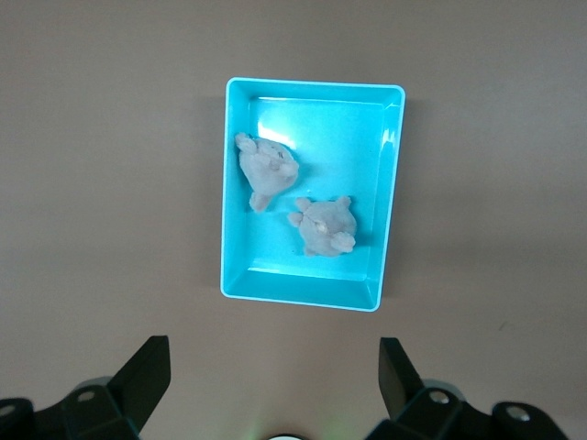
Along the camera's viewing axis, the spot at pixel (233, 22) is 565 mm out.
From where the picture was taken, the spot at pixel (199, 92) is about 591 mm away.
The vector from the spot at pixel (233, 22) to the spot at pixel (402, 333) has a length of 604 mm.
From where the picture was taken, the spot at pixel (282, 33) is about 562 mm away.
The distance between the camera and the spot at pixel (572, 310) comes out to 610 mm.
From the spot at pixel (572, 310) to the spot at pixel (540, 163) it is 265 mm.
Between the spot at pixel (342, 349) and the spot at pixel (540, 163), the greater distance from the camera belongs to the spot at pixel (342, 349).
